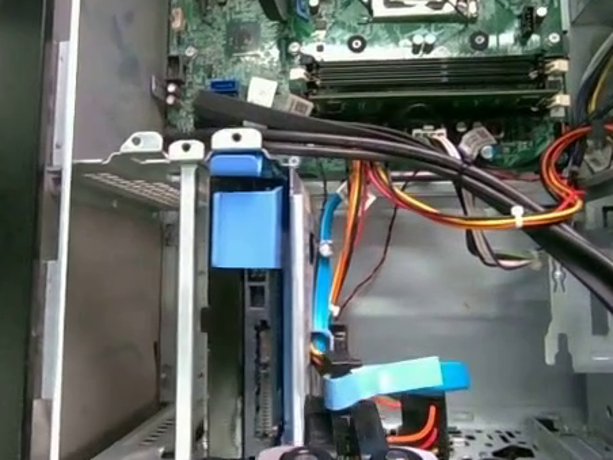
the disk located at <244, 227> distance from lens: 7.2 inches
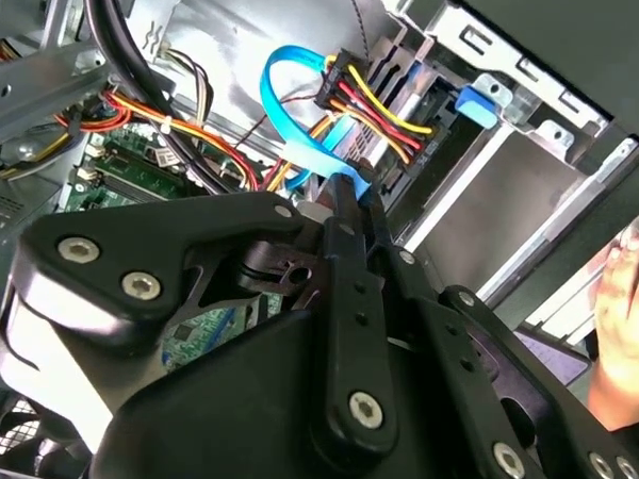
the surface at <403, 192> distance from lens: 7.4 inches
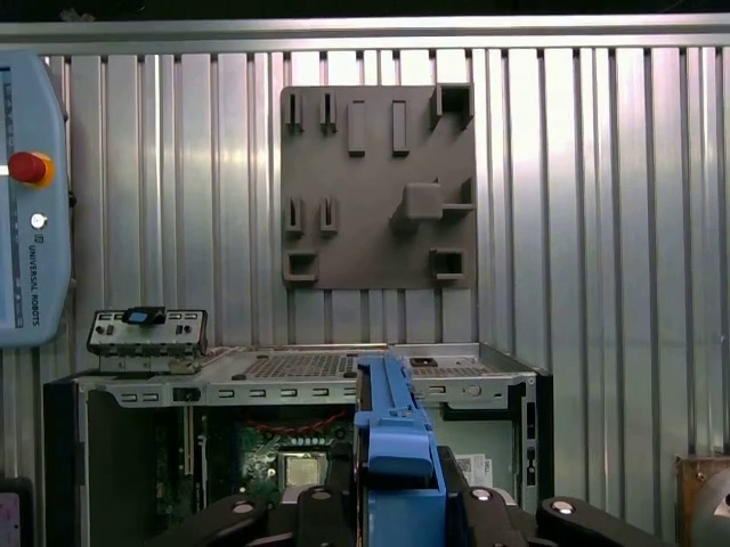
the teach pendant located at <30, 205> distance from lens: 17.3 inches
